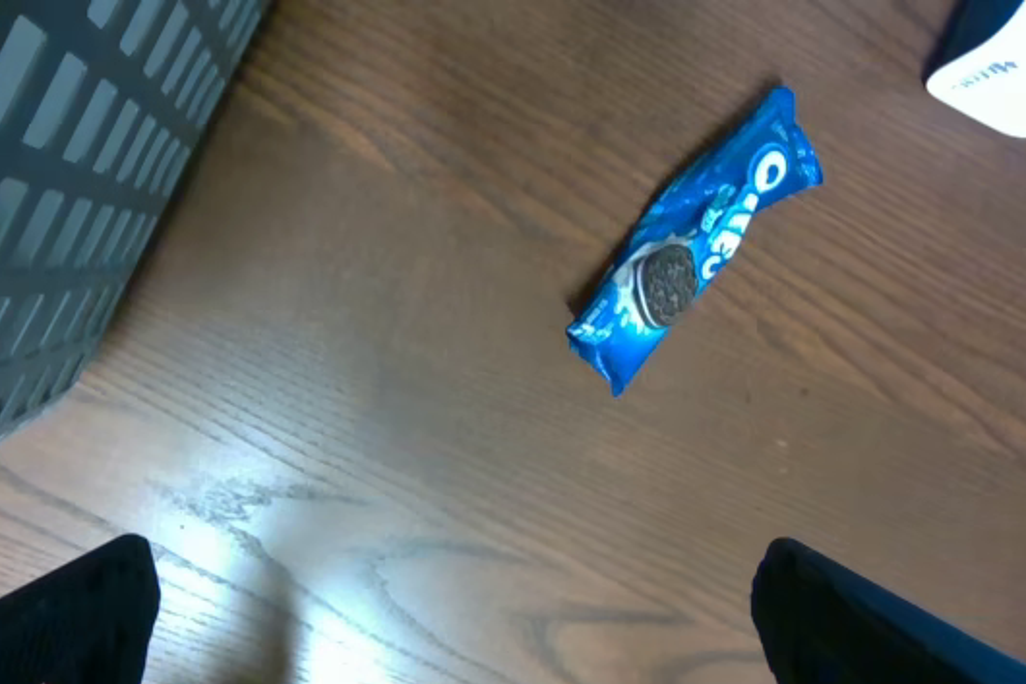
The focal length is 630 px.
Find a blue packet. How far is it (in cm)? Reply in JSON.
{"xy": [759, 167], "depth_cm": 34.0}
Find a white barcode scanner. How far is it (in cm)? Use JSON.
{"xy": [999, 74], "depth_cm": 35.7}
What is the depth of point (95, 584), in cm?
8.4
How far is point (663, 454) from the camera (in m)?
0.395
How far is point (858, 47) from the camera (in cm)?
38.5
